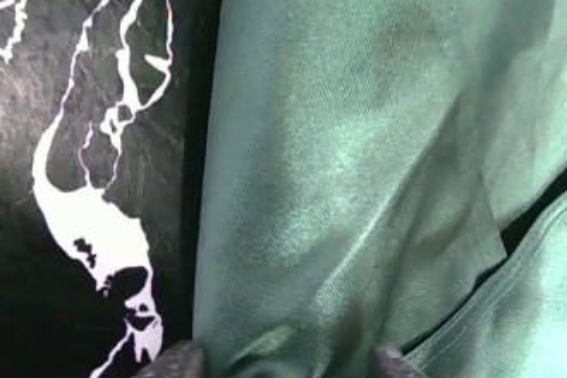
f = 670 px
Question: How far am I from the napkin located at 392,164, measured at the fingertips? Answer in inches. Roughly is fine. Just the number.
Answer: 2

